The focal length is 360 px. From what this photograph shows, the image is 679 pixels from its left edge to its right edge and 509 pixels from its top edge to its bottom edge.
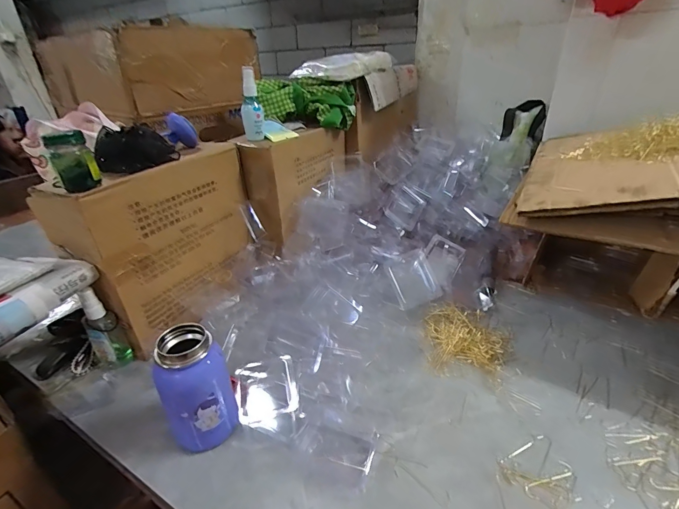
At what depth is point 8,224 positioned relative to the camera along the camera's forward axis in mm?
1123

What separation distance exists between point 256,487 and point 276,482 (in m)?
0.02

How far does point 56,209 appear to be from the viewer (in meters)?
0.45

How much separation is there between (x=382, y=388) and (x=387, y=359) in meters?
0.06

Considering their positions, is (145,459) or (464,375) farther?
(464,375)

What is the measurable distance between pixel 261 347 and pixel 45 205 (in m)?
0.33

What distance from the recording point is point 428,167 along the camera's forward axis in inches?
30.75

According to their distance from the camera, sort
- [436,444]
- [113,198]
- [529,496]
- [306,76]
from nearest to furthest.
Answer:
[529,496] → [436,444] → [113,198] → [306,76]

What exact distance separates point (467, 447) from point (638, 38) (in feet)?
2.67

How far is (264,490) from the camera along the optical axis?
37.9 centimetres

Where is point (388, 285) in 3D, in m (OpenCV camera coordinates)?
(0.084, 0.053, 0.617)

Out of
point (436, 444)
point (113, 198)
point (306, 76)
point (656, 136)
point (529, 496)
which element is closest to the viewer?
point (529, 496)

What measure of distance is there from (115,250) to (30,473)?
0.34 m

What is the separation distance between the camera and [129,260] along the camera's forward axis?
1.650 ft

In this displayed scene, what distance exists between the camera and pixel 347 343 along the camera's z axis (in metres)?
0.55

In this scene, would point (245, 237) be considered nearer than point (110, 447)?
No

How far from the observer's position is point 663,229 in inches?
17.72

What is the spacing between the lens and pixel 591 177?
1.742ft

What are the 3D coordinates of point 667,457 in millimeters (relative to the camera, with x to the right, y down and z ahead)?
(363, 225, 395)

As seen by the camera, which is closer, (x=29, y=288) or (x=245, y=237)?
(x=29, y=288)

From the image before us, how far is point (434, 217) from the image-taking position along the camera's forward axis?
75.9 centimetres

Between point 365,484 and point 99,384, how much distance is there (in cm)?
39.4

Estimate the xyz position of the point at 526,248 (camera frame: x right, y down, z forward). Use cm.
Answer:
(38.3, -1.2, 73.3)
